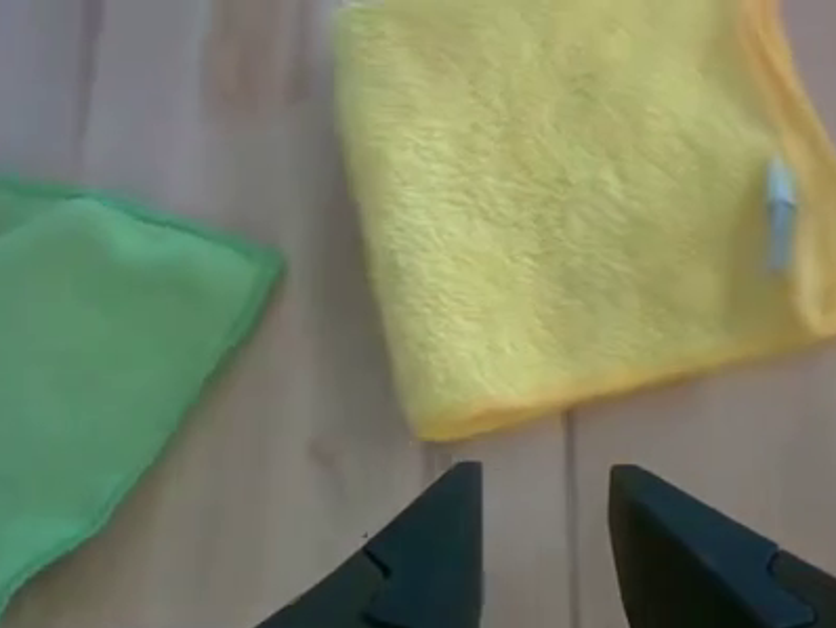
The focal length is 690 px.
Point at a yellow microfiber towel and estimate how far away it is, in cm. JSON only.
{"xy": [631, 240], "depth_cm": 21.5}
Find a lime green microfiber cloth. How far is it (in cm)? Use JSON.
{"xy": [43, 311], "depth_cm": 23.1}
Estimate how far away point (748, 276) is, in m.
0.20
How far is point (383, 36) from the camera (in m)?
0.23
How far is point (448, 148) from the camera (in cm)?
22.5
